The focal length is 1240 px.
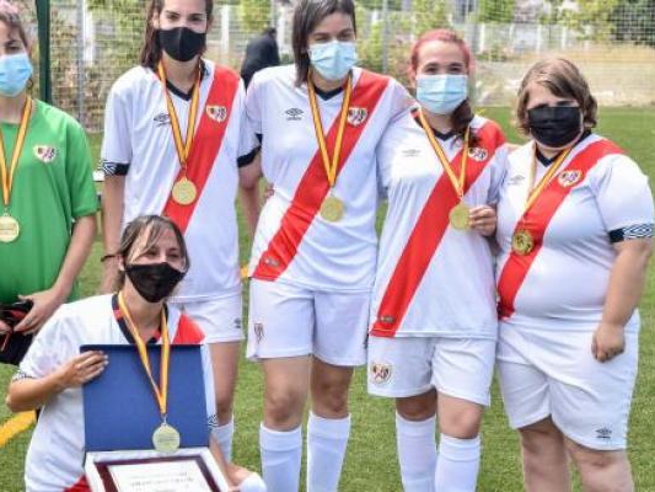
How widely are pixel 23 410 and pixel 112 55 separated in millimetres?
15045

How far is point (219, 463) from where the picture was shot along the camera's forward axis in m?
3.49

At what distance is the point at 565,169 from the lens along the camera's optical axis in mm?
3832

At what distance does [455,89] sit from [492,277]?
629 mm

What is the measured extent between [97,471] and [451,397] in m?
1.27

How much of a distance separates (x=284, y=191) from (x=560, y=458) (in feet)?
4.23

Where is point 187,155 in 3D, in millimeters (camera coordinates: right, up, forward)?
(-475, 307, 4186)

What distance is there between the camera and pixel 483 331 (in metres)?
4.02

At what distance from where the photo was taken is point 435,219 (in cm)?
404

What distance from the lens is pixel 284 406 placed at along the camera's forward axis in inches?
170

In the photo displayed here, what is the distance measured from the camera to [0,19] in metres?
4.08

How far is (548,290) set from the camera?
383 centimetres

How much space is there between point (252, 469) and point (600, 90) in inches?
956

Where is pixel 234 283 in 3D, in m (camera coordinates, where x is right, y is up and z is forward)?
(-0.33, -0.13, 4.32)

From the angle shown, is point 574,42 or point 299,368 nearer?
point 299,368

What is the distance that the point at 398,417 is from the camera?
14.1 ft

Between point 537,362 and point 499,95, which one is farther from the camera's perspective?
point 499,95

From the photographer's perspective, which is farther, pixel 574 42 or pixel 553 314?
pixel 574 42

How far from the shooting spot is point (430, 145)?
4083 millimetres

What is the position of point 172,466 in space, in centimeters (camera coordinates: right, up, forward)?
(-41, -59, 330)

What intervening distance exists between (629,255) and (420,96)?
34.9 inches
